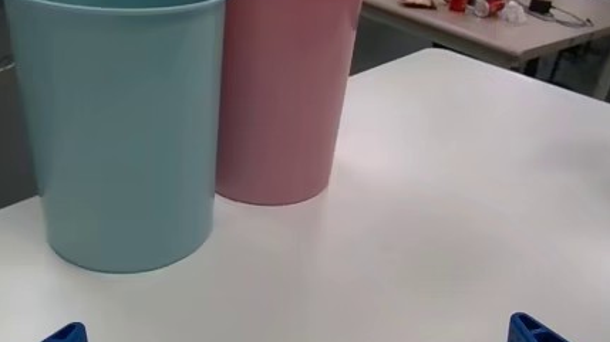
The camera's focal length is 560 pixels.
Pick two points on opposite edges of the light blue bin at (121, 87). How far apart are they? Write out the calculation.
Actual span ≈ 14.0 cm
Edge pixels: (26, 114), (216, 114)
Span in the image = 216 − 26 = 190 px
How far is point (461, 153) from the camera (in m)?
0.721
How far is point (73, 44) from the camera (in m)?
0.355
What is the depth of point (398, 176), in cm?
65.4
